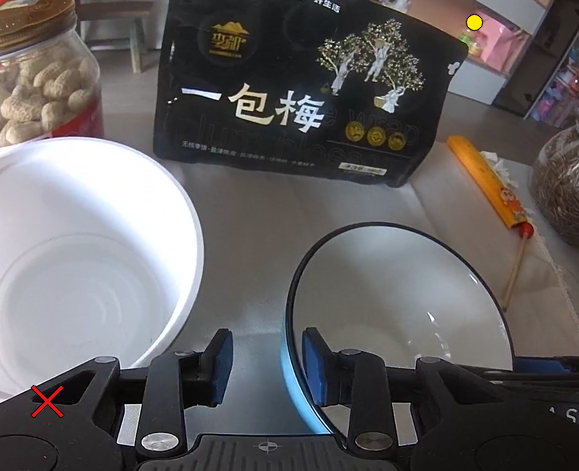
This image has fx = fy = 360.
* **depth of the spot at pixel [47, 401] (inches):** 2.5
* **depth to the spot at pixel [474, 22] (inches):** 62.0
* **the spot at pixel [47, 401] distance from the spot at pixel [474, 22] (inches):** 88.2
